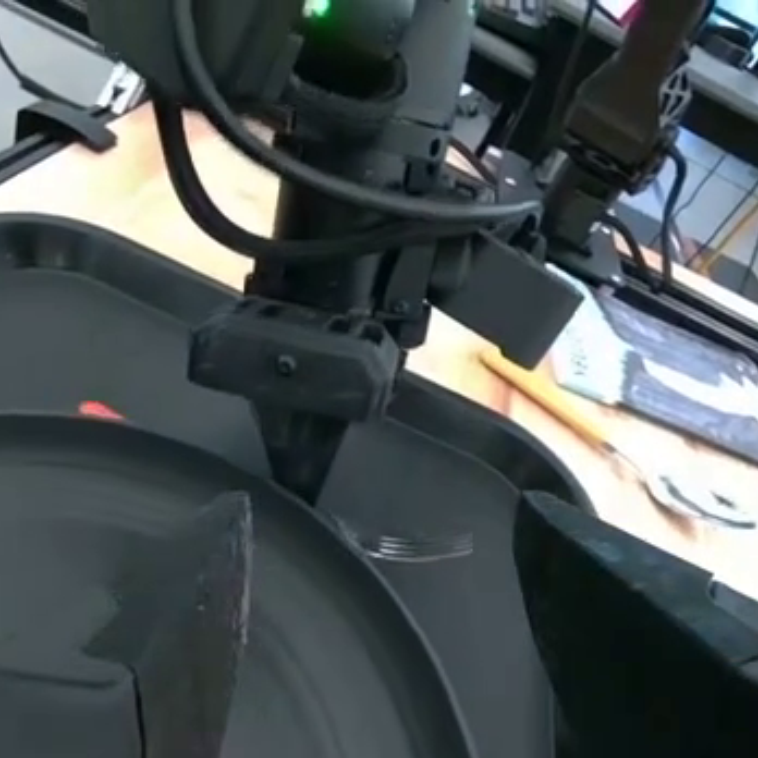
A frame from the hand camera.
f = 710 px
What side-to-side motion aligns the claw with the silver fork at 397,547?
right 2.2 centimeters
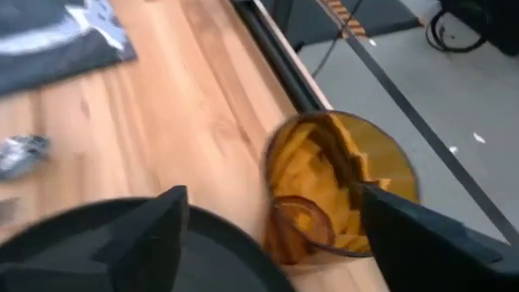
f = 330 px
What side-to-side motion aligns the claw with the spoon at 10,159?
left 21.0 centimeters
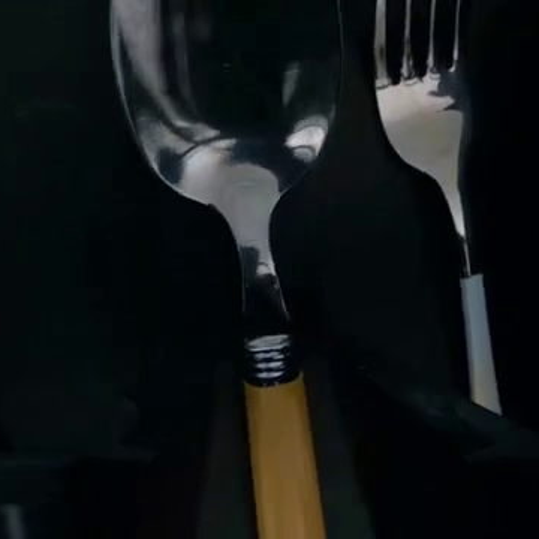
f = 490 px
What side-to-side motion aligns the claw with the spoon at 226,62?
left 1.2 centimeters
